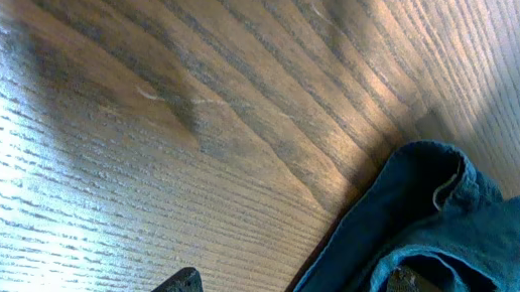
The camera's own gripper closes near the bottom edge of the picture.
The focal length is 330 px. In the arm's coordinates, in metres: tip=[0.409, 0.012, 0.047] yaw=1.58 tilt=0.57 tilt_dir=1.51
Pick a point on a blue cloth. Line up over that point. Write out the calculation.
Blue cloth: at (432, 221)
Where the gripper would land: (220, 193)
Offset right in the image ≈ 0.110 m
Offset up in the image ≈ -0.040 m
Image right, in the arm's axes = (cos(yaw), sin(yaw)) = (cos(1.58), sin(1.58)) = (-0.009, 1.000)
Image up, in the arm's axes = (-sin(yaw), cos(yaw)) = (-1.000, -0.009)
Move = offset right · image right + offset up · image up = 0.110 · (-0.009, 1.000) + (-0.040) · (-1.000, -0.009) = (0.039, 0.110) m
Goal = tip + move = (0.409, 0.012) + (0.039, 0.110) = (0.448, 0.122) m
Length of the move = √(0.039² + 0.110²) = 0.117 m
Lined up before the move (within 0.02 m)? 0.117 ≥ 0.02, so no
